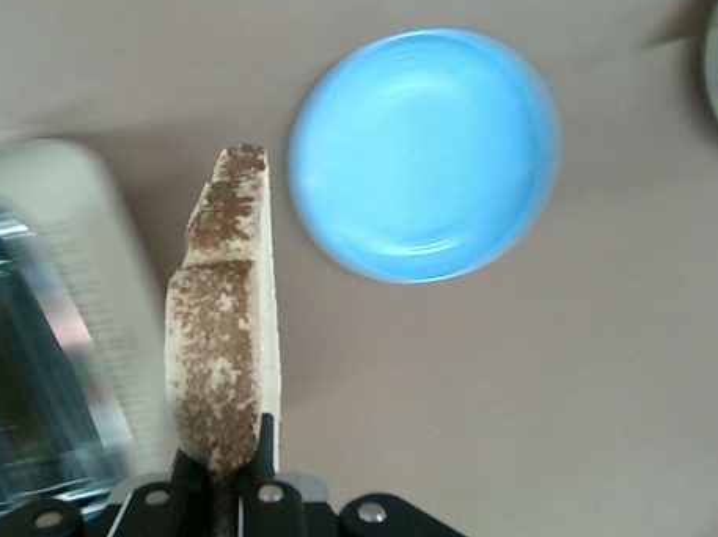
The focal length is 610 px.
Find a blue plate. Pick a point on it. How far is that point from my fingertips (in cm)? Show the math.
Where the fingertips would meet: at (230, 448), depth ≈ 16.4 cm
Blue plate: at (426, 148), depth ≈ 48.5 cm
Forward = object depth - fingertip depth = 48.5 - 16.4 = 32.1 cm
Right of the fingertips ≈ 13.6 cm
Down from the fingertips ≈ -11.8 cm
Distance = √(forward² + right² + down²) = √(32.1² + 13.6² + (-11.8)²) = 36.8 cm
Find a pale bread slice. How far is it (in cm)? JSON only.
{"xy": [223, 361], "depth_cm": 12.5}
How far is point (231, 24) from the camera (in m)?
0.46
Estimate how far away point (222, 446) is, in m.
0.13
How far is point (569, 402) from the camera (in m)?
0.56
